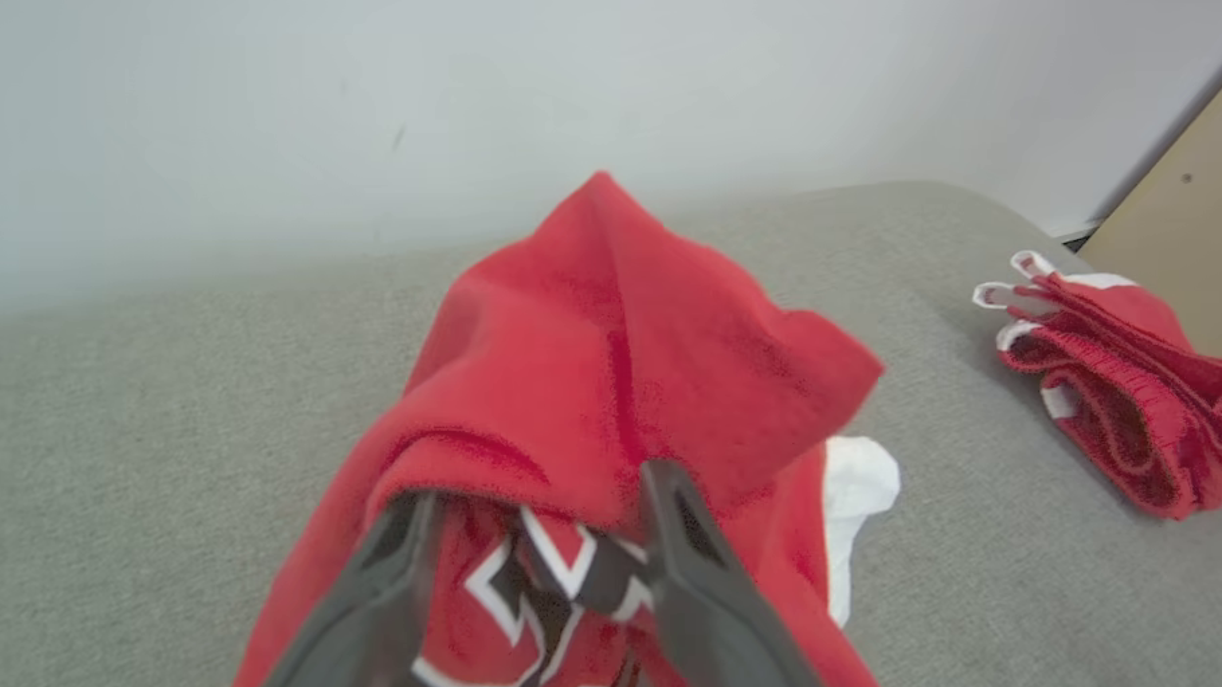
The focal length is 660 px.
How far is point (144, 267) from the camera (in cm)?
37.9
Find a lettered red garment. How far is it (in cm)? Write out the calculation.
Location: (1187, 421)
Edges: (1101, 468), (1184, 333)
Size in pixels = √((1184 − 1101)² + (468 − 333)²) = 158 px
Actual size ≈ 6.8 cm
Distance from the camera = focal length × actual size / size in pixels = 660 × 6.8 / 158 = 28.4 cm
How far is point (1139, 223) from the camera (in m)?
1.100
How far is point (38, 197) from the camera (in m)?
0.325
